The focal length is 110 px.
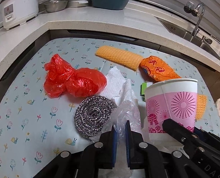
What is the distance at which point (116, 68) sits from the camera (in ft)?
0.945

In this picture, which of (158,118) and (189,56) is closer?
(158,118)

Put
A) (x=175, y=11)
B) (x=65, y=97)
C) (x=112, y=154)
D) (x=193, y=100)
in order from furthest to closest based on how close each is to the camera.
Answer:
(x=175, y=11)
(x=65, y=97)
(x=193, y=100)
(x=112, y=154)

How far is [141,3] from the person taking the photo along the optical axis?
69.9 centimetres

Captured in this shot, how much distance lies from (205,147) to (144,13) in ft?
3.135

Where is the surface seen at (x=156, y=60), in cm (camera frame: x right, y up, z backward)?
(13.7, 8.6, -30.1)

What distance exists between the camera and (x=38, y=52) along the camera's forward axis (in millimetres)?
344

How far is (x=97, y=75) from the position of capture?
0.672 ft

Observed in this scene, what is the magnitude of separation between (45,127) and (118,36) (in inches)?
15.68

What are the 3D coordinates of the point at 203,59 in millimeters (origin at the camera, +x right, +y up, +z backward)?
(461, 159, -394)

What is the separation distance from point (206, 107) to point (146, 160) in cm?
34.1

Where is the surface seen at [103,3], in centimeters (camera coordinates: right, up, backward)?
(-5.6, 54.1, -53.9)

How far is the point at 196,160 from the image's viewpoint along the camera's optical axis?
57 mm

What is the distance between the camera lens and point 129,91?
232 millimetres

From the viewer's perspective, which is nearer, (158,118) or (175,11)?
(158,118)

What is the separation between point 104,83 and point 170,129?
14.6 cm

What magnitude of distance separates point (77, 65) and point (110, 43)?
0.175 metres

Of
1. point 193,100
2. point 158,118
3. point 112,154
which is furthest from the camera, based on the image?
point 158,118

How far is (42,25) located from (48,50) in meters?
0.124

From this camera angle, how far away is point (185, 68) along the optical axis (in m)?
0.373

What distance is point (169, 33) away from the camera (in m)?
0.440

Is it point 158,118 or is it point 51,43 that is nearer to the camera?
point 158,118

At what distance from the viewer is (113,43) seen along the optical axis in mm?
404
